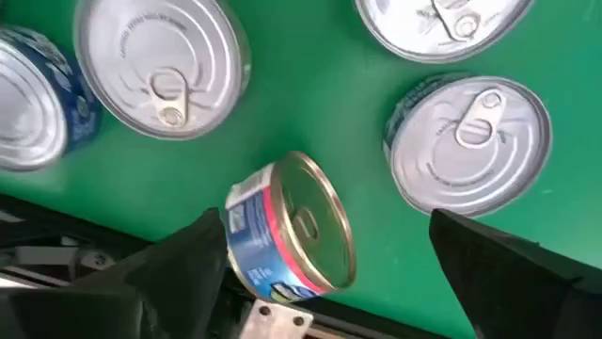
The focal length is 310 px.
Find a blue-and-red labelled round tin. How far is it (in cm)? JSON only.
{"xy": [51, 104], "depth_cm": 17.0}
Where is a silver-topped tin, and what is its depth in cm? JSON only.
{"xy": [162, 48], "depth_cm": 14.9}
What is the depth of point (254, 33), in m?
0.182
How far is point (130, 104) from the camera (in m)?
0.160
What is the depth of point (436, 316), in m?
0.269
